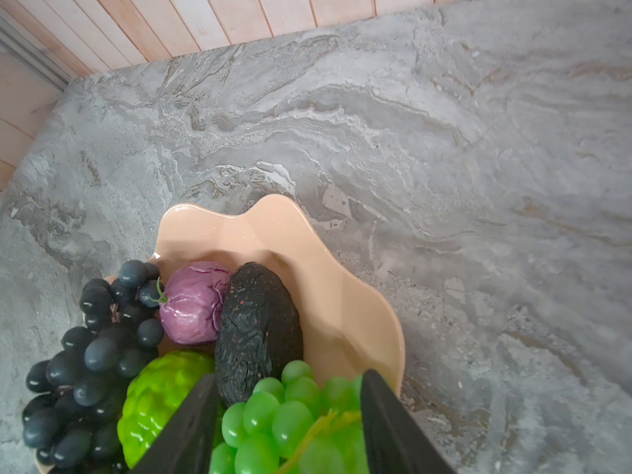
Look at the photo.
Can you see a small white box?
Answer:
No.
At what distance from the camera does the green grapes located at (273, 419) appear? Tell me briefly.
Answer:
It's roughly 12.5 cm from the lens.
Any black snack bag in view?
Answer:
No.
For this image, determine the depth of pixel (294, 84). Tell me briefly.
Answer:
Roughly 32.0 cm.
